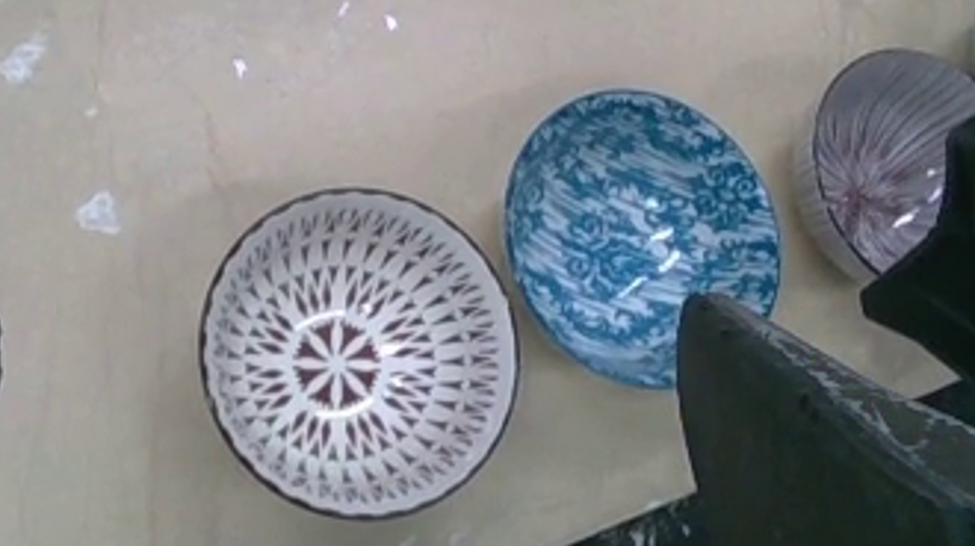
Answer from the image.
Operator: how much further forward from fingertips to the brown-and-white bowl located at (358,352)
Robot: The brown-and-white bowl located at (358,352): 6.0 inches.
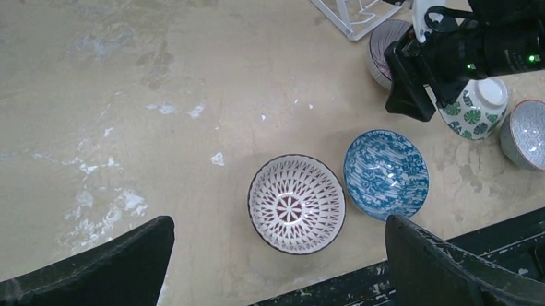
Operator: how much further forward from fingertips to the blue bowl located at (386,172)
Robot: The blue bowl located at (386,172): 9.6 inches.
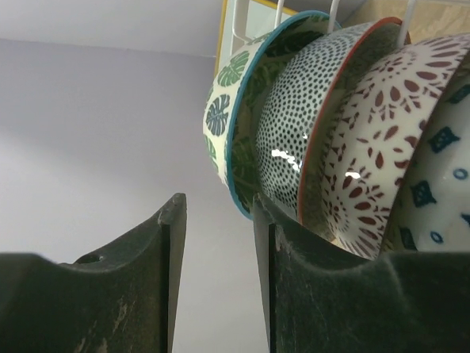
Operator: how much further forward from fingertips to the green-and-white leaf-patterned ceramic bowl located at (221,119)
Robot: The green-and-white leaf-patterned ceramic bowl located at (221,119): 1.4 inches.
